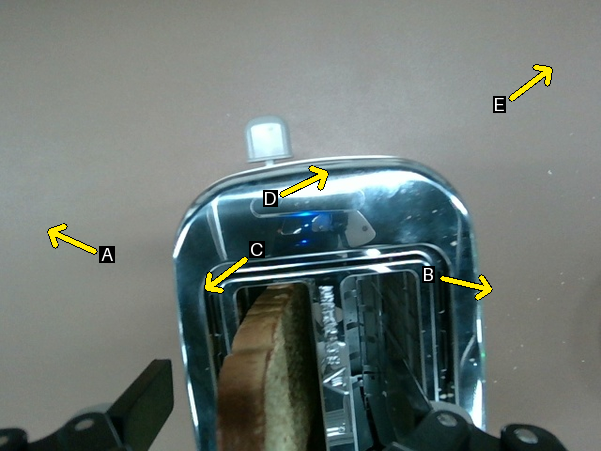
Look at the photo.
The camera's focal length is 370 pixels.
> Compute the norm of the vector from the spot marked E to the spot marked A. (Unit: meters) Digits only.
0.504
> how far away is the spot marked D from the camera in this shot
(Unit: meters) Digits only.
0.170
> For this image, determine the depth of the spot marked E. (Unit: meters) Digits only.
0.336
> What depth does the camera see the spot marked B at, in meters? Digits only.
0.363
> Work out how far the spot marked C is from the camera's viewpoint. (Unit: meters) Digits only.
0.176
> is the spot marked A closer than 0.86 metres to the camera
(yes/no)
yes
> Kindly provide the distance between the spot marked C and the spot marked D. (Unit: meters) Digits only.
0.079
